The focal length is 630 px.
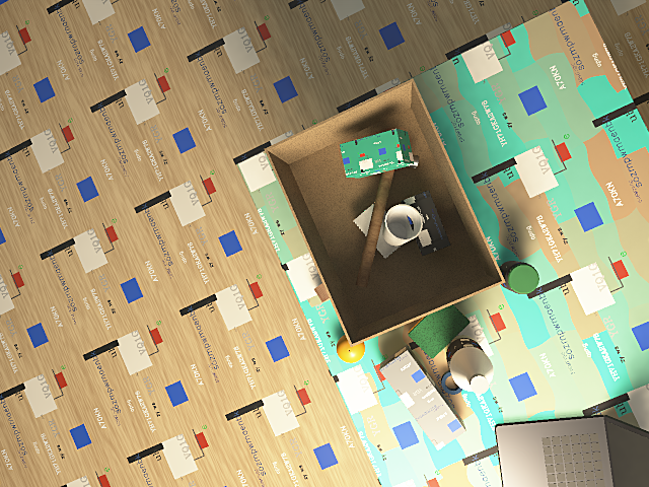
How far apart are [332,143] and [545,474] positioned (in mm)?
826

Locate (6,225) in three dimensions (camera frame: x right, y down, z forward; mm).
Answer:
(-1142, -64, 2233)

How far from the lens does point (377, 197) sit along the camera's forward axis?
4.249 feet

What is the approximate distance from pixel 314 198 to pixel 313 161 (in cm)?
8.0

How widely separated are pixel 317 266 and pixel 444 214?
1.119ft

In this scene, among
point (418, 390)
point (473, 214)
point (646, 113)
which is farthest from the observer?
point (646, 113)

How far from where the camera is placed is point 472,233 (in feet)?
4.115

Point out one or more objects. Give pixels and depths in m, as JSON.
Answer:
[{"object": "bottle", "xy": [469, 364], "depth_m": 1.112}, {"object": "jar", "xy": [519, 277], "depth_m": 1.185}, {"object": "box", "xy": [376, 153], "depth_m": 1.194}, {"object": "cup", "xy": [402, 224], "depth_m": 1.304}]

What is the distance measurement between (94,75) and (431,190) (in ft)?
4.664

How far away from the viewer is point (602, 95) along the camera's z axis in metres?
1.296

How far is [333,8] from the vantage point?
6.820 feet

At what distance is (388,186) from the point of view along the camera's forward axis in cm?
129.3

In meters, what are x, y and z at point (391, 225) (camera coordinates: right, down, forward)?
(0.140, -0.037, 1.302)

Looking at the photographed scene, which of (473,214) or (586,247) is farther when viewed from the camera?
(586,247)

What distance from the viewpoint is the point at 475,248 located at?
1317mm

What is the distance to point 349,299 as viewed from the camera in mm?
1362

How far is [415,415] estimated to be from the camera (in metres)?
1.277

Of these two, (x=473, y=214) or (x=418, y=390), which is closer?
(x=473, y=214)
